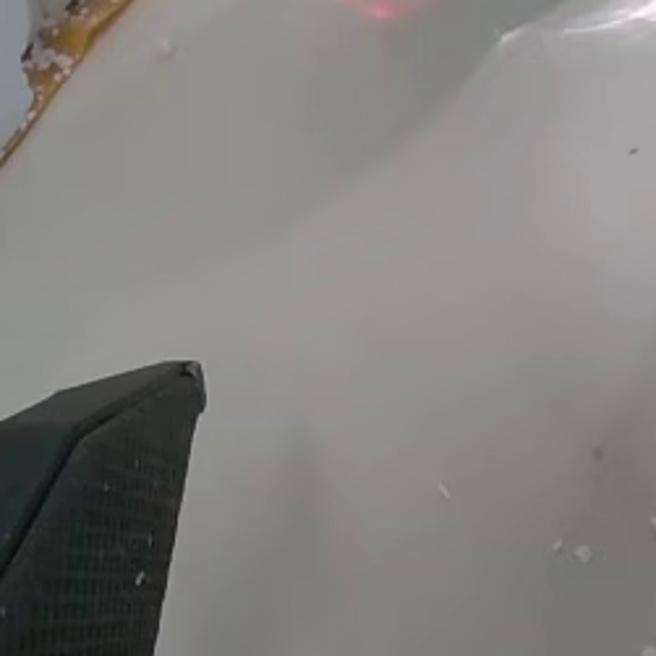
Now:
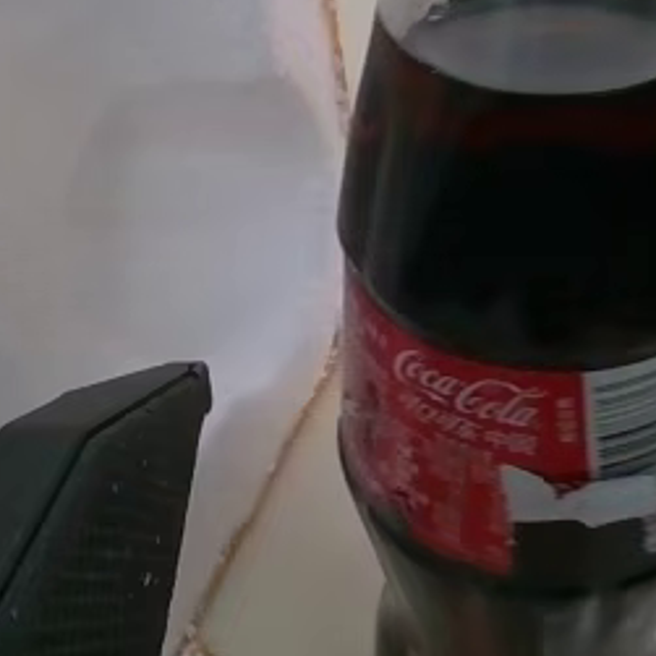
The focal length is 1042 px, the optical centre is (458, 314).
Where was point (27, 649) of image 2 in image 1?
on the gripper
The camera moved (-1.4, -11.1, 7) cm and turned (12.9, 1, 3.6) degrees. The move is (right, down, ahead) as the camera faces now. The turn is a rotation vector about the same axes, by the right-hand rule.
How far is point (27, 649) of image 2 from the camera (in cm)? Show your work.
Match in image 1: it moves with the camera, so can't triangulate
Depth ≈ 6.3 cm
